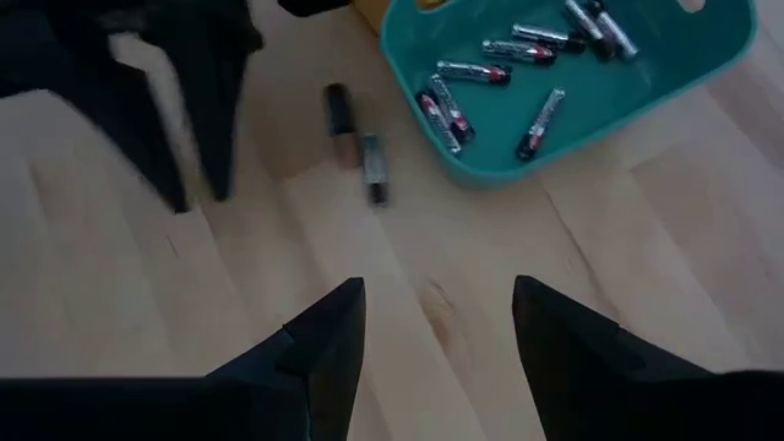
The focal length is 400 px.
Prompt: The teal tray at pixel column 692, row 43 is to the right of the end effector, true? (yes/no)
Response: Yes.

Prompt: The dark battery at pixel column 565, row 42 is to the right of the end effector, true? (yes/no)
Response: Yes.

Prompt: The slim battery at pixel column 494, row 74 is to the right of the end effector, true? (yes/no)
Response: Yes.

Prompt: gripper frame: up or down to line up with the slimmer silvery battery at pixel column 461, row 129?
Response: Up.

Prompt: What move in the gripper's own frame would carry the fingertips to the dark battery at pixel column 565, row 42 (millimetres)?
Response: Right by 88 mm, up by 73 mm, forward by 159 mm.

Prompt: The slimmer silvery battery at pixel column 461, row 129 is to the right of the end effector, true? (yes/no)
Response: Yes.

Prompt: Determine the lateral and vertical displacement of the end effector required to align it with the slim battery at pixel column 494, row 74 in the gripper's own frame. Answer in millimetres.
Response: Right by 46 mm, up by 56 mm.

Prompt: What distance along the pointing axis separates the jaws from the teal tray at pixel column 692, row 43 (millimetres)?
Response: Around 124 mm.

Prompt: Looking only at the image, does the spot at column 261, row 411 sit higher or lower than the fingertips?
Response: Lower.

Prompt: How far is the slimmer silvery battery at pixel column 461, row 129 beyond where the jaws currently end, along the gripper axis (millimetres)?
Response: Around 134 mm.

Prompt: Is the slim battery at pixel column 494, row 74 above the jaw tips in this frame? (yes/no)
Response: Yes.

